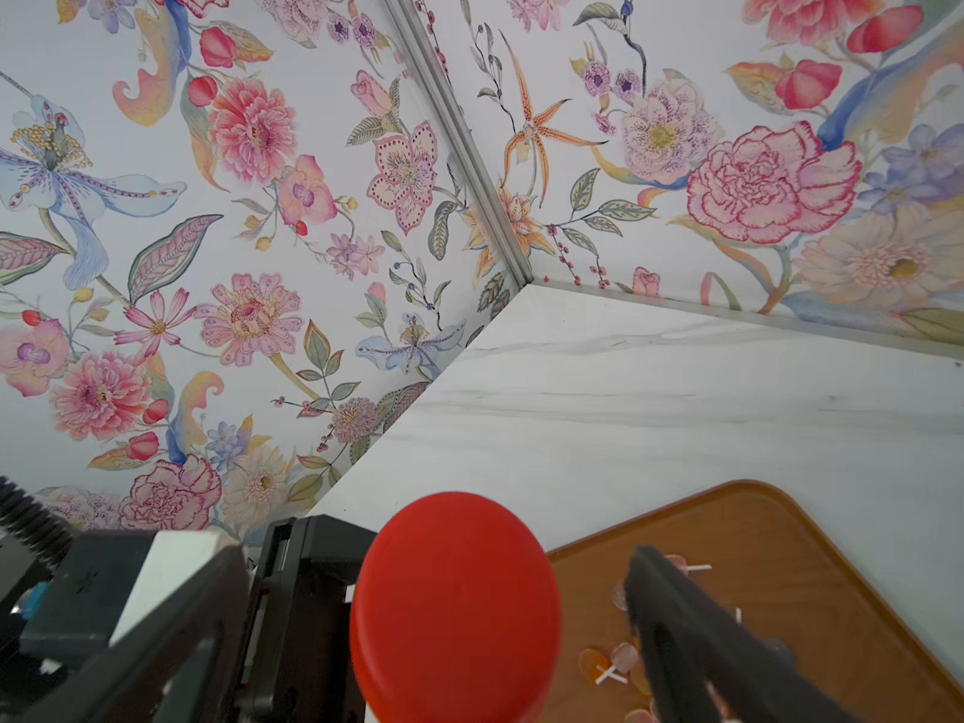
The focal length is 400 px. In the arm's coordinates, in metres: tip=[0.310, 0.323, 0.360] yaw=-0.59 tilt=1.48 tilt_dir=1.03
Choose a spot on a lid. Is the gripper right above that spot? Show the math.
Lid: pixel (455, 600)
Where the gripper would land: (496, 638)
Offset right in the image ≈ -0.009 m
Offset up in the image ≈ 0.008 m
Image right, in the arm's axes = (cos(yaw), sin(yaw)) = (cos(-0.59), sin(-0.59)) = (0.831, -0.556)
Image up, in the arm's axes = (-sin(yaw), cos(yaw)) = (0.556, 0.831)
Move = offset right · image right + offset up · image up = -0.009 · (0.831, -0.556) + 0.008 · (0.556, 0.831) = (-0.003, 0.012) m
New position = tip + move = (0.310, 0.323) + (-0.003, 0.012) = (0.307, 0.335) m
Length of the move = √((-0.003)² + 0.012²) = 0.012 m
Lined up (within 0.02 m)? 0.012 < 0.02, so yes
